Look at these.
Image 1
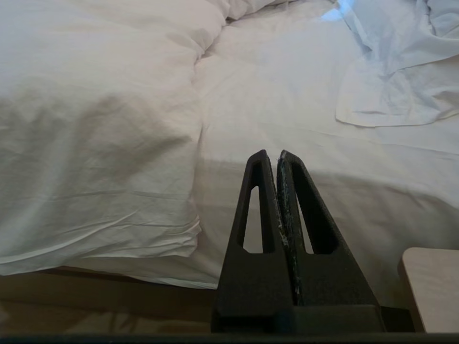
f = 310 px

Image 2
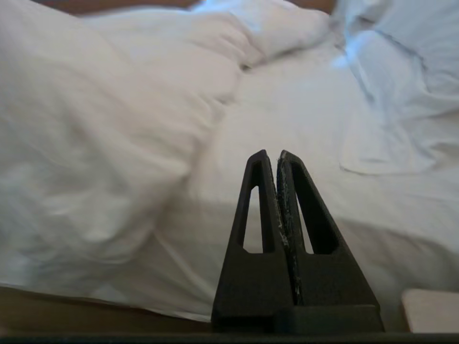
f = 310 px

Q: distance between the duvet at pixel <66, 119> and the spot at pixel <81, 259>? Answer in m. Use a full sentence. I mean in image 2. A straight line from the duvet at pixel <66, 119> to the spot at pixel <81, 259> would be 0.187 metres long.
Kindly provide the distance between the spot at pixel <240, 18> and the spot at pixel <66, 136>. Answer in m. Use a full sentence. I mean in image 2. Taking depth into account, the spot at pixel <240, 18> and the spot at pixel <66, 136> are 0.696 metres apart.
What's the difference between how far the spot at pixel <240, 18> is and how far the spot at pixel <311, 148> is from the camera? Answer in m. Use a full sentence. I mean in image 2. With the spot at pixel <311, 148> set to zero depth, the spot at pixel <240, 18> sits at 0.415 metres.
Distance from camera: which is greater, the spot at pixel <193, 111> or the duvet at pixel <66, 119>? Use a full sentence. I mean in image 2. Between the duvet at pixel <66, 119> and the spot at pixel <193, 111>, the one that lies farther from the camera is the spot at pixel <193, 111>.
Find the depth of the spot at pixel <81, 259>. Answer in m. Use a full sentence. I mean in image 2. The distance between the lens and the spot at pixel <81, 259> is 0.426 metres.
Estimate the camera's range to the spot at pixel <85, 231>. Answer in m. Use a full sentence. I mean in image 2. The distance from the camera to the spot at pixel <85, 231> comes out to 0.414 metres.
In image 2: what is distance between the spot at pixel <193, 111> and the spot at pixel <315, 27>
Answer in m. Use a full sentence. The spot at pixel <315, 27> lies at a distance from the spot at pixel <193, 111> of about 0.933 metres.
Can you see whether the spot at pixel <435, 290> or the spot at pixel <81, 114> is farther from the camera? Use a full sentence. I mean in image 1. Ranking the spot at pixel <435, 290> and the spot at pixel <81, 114> by depth, the farther comes out as the spot at pixel <81, 114>.
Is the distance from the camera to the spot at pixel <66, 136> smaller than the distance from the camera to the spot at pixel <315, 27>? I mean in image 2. Yep
